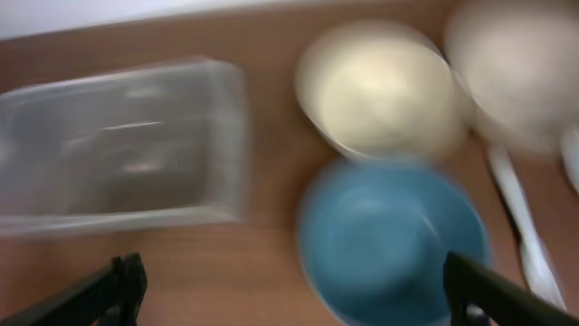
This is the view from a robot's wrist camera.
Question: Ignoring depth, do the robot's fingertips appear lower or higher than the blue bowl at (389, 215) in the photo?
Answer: lower

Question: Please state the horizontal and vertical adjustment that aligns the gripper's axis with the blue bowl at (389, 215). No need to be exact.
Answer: right by 12 centimetres / down by 13 centimetres

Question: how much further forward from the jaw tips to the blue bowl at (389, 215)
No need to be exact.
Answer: 21 centimetres

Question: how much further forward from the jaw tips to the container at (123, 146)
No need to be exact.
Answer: 34 centimetres

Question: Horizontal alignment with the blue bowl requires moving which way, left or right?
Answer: right

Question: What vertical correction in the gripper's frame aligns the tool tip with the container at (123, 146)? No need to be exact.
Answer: down by 9 centimetres

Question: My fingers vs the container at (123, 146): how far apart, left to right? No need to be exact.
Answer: left by 25 centimetres

